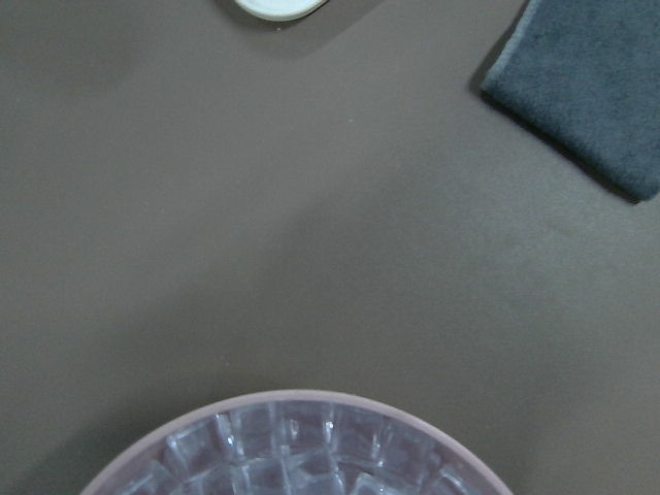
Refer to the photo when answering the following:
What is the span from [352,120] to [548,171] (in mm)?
120

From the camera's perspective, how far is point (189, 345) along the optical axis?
0.267 m

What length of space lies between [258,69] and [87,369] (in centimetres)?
19.7

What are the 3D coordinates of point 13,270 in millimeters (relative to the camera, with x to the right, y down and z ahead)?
(-178, 14, 267)

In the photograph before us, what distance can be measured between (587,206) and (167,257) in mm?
246

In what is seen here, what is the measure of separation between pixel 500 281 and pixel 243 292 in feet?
0.484

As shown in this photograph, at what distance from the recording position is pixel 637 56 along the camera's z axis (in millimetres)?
280

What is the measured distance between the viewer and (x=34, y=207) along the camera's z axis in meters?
0.270

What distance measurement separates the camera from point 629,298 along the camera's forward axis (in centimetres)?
27.7

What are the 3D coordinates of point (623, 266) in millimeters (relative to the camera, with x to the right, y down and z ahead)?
(171, 12, 278)

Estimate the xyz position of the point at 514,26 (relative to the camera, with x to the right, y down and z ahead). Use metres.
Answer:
(0.111, -0.134, 0.289)

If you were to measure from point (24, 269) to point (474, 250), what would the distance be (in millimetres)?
256

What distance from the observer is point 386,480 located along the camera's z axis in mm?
201

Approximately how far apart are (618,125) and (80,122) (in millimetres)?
311

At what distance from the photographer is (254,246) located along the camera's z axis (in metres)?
0.273

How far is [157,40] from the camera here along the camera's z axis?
281 mm

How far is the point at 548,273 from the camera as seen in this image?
10.88 inches

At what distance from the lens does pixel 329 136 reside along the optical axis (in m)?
0.279
